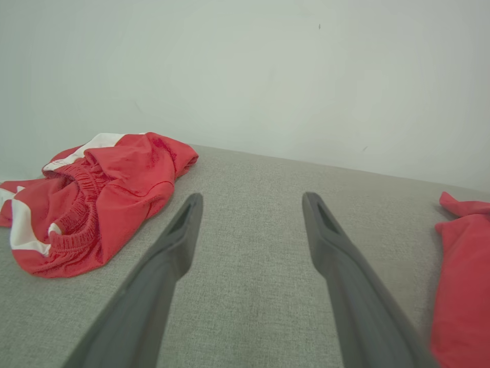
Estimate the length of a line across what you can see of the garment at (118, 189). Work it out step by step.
Actual size ~ 22.6 cm
Edge pixels: (11, 246), (193, 150)
Size in pixels = sqrt((193 - 11)**2 + (246 - 150)**2) = 206 px
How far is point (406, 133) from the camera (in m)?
0.599
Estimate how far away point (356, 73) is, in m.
0.544
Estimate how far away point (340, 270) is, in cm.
6.9
